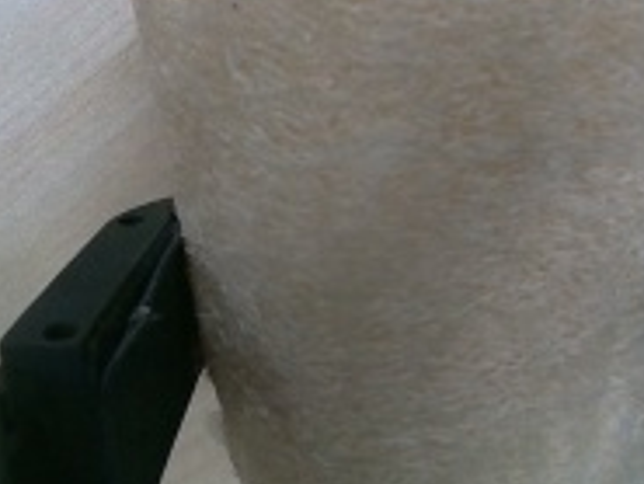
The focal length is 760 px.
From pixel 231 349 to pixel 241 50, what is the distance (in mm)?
34

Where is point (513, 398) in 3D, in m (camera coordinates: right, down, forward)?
(0.019, 0.015, 0.074)

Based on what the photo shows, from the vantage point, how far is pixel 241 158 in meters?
0.068

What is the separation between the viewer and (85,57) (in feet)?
0.405

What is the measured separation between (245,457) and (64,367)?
3.1 cm

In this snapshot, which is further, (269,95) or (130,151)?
(130,151)

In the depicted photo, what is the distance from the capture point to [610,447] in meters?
0.081

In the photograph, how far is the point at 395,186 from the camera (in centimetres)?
6.5

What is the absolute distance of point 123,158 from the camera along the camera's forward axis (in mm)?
129

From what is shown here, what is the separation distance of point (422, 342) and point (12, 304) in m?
0.085

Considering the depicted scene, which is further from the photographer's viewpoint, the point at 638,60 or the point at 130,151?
the point at 130,151

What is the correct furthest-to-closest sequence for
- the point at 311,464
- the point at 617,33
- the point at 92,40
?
the point at 92,40, the point at 311,464, the point at 617,33

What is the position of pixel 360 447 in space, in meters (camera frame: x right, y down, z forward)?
(0.004, 0.021, 0.079)

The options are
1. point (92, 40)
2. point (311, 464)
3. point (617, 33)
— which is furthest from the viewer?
point (92, 40)

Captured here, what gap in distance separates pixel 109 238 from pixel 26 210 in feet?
0.153

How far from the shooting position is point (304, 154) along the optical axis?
6.6cm

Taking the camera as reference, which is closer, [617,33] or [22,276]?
[617,33]

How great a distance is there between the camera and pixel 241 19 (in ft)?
0.203

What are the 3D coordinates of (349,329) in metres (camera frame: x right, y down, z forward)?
(0.003, 0.008, 0.073)

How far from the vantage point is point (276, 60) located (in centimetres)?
6.2

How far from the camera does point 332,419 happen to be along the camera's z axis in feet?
0.258
